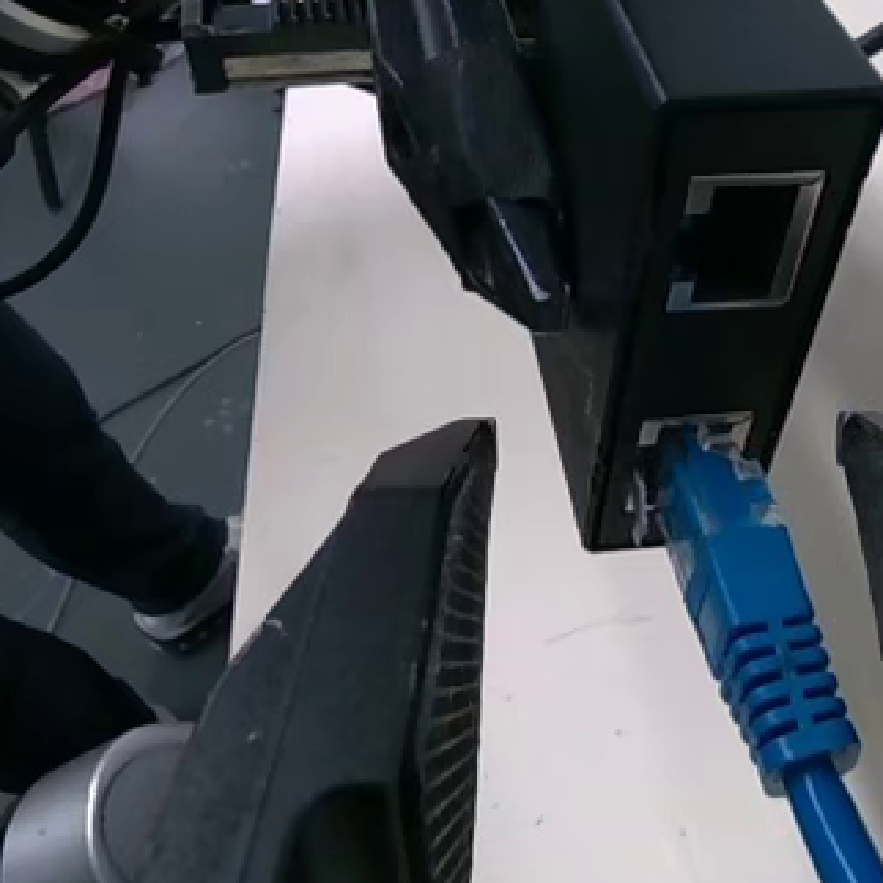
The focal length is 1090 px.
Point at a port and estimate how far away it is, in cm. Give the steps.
Location: (747, 223)
Edges: (677, 232), (805, 249)
Size in pixels = √((805 − 677)² + (249 − 232)²) = 129 px
Real size ≈ 1.3 cm
Distance = focal length × real size / size in pixels = 1090 × 1.3 / 129 = 11.0 cm
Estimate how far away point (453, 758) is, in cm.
7.0
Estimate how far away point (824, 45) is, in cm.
9.9
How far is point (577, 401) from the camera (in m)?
0.128
